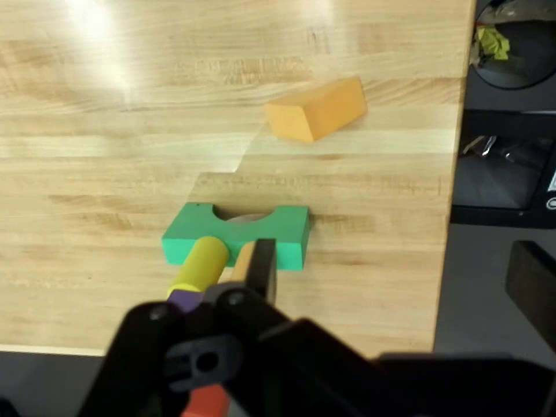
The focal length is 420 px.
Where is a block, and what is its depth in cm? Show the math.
Pixel: (306, 114)
Opposite edges: (271, 127), (365, 99)
Apparent size = √((365 − 271)² + (127 − 99)²) = 98 px
Actual size ≈ 10.1 cm
Distance = focal length × actual size / apparent size = 420 × 10.1 / 98 = 43.3 cm
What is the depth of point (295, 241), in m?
0.448
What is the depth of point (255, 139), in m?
0.469
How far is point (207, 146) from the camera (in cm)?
48.0
